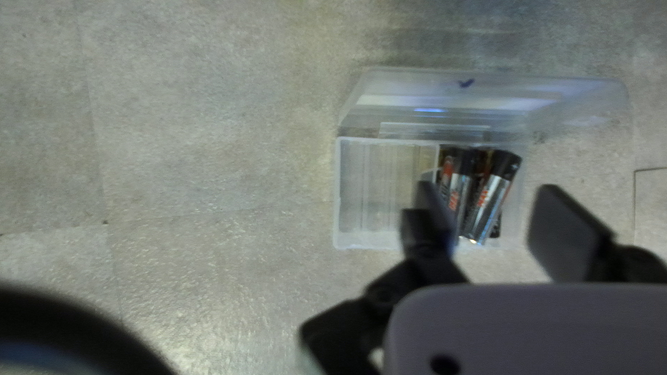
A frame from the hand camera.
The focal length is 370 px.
Which has the larger distance to the camera, point x=368, y=357 or point x=247, y=96?
Answer: point x=247, y=96
Can you tell me whether point x=217, y=262 or point x=573, y=221 is closer to the camera?
Answer: point x=573, y=221
How far away does point x=598, y=166 sit from the point where this was shot? No need to be exact.
Answer: 22 centimeters
Which is further into the scene, point x=26, y=231 or point x=597, y=135?
Answer: point x=597, y=135
Measure the straight-line distance from point x=247, y=96 to point x=217, y=262. No need to be exact.
Answer: 9 centimeters
